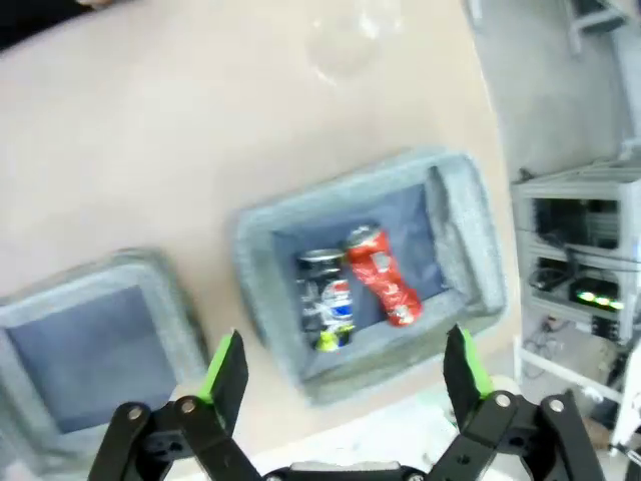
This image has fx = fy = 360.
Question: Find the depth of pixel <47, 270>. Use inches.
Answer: 12.9 inches

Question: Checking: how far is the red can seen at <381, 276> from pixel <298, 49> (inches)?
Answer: 11.1 inches

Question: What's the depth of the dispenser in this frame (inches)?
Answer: Not in frame

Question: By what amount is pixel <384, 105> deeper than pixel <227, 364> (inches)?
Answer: 12.0 inches

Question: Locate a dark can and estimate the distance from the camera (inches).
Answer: <328, 297>, 15.6 inches

